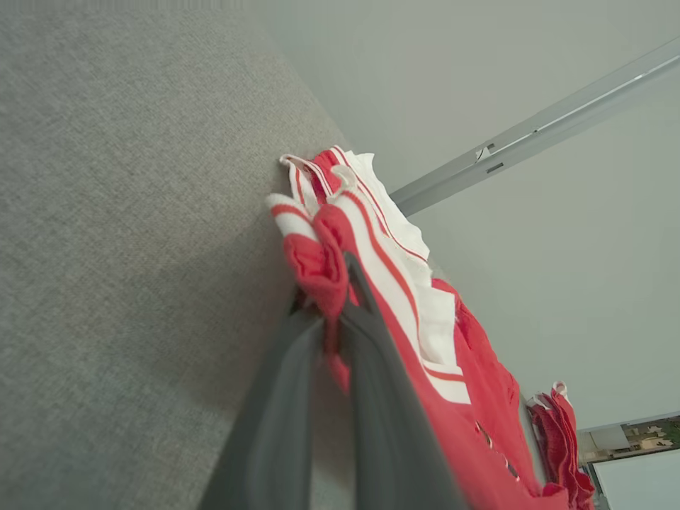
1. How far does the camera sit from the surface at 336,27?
58.4 centimeters
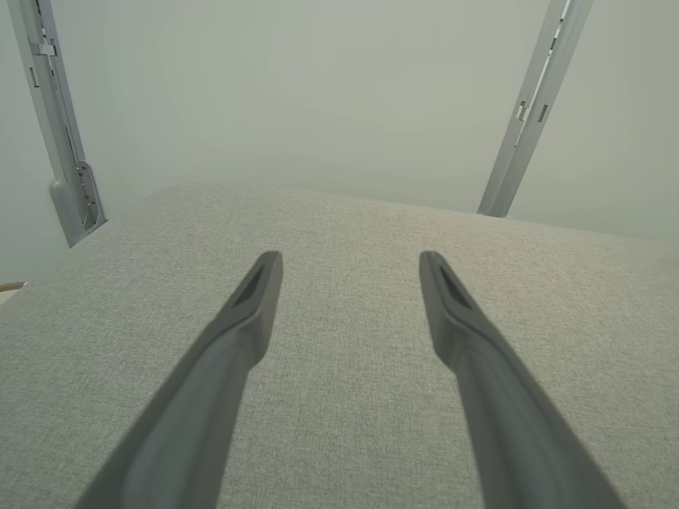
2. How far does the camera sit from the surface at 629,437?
23.5 centimeters
